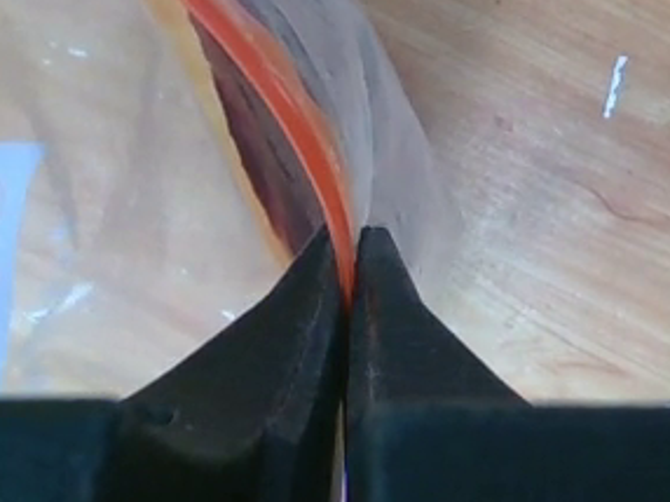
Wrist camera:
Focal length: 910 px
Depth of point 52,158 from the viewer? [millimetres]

387 millimetres

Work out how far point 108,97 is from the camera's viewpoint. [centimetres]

37.9 centimetres

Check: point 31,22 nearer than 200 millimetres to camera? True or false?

false

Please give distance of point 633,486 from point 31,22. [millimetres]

381 millimetres

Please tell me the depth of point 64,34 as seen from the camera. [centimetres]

37.3 centimetres

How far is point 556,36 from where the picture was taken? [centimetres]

35.7 centimetres

